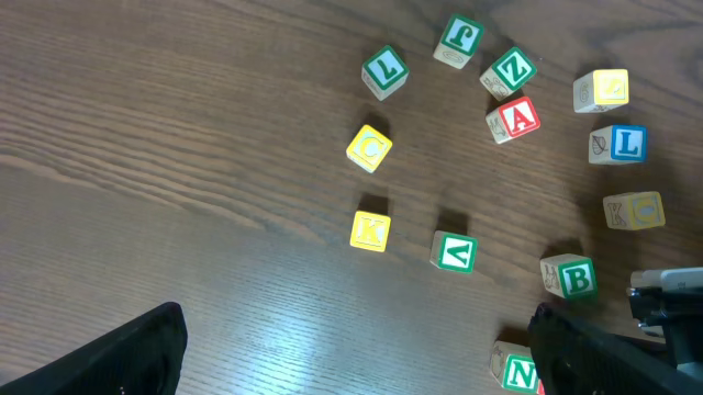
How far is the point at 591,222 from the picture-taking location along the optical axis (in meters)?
0.33

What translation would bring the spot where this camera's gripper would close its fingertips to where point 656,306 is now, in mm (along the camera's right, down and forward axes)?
(182, 32, 117)

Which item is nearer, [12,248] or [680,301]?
[680,301]

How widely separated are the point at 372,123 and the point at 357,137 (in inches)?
1.54

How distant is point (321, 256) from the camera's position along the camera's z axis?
332 millimetres

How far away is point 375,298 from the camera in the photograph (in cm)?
33.1

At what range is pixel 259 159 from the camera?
0.33 meters

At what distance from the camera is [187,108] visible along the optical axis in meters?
0.34

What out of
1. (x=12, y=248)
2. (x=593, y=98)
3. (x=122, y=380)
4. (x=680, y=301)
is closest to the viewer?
(x=122, y=380)

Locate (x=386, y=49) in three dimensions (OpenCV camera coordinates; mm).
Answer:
(27, -127, 305)

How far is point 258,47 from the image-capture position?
0.34m

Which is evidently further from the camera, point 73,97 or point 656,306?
point 73,97

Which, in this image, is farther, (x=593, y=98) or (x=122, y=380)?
(x=593, y=98)

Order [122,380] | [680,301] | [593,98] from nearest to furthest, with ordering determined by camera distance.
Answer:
[122,380]
[680,301]
[593,98]

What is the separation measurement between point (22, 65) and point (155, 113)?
0.443 ft

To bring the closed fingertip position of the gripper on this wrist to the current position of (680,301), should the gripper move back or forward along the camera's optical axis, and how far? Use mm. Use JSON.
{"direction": "forward", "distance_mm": 111}

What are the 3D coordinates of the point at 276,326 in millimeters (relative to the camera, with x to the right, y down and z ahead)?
(-72, 119, 331)

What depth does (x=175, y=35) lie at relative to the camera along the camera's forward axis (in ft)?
1.10

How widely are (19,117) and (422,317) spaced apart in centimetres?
42.3

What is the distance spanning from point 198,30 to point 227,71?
50mm

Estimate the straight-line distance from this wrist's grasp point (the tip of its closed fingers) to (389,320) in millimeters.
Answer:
251

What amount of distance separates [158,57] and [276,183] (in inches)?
6.49

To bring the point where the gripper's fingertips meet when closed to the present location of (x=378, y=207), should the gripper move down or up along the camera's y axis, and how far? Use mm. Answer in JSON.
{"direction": "up", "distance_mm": 24}

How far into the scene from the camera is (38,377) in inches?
2.42

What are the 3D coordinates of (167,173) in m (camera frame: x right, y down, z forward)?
(-0.175, -0.023, 0.333)

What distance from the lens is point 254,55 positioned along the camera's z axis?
0.34 m

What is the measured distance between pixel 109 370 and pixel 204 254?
10.87 inches
